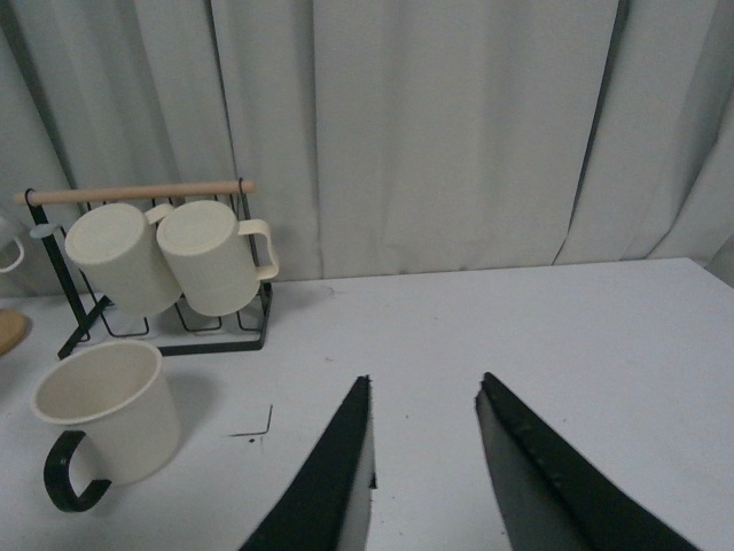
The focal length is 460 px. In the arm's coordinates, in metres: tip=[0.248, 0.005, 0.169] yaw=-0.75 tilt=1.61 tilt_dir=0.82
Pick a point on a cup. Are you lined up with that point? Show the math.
Cup: pixel (106, 395)
Where the gripper would land if it went straight down: below the picture
Error right in the picture ≈ -0.249 m
Error up in the picture ≈ 0.231 m
Picture right, in the arm's axes = (cos(yaw), sin(yaw)) = (cos(-0.75), sin(-0.75)) = (0.732, -0.682)
Picture up, in the arm's axes = (-sin(yaw), cos(yaw)) = (0.682, 0.732)
Move = error right × picture right + error up × picture up = -0.249 × (0.732, -0.682) + 0.231 × (0.682, 0.732) = (-0.025, 0.339) m
Target = tip + move = (0.248, 0.005) + (-0.025, 0.339) = (0.223, 0.344) m
Length of the move = √((-0.025)² + 0.339²) = 0.340 m
Lined up (within 0.02 m)? 0.340 ≥ 0.02, so no
